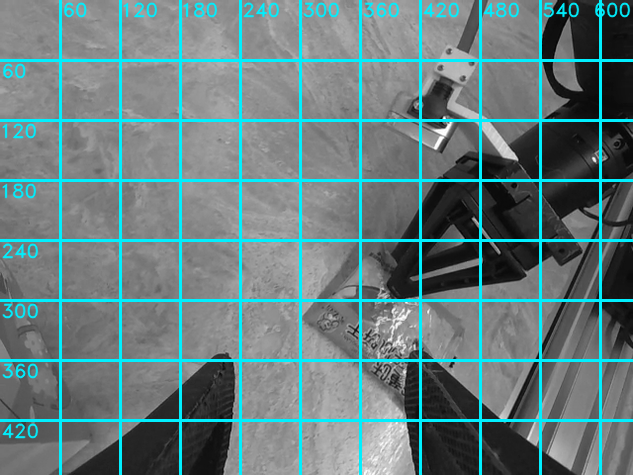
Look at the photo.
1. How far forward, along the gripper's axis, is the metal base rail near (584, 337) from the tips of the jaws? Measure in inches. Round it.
7 inches.
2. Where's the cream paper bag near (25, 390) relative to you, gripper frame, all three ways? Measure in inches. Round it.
Left 4 inches, down 2 inches, forward 1 inch.
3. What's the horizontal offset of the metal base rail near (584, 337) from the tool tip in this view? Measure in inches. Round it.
Right 9 inches.
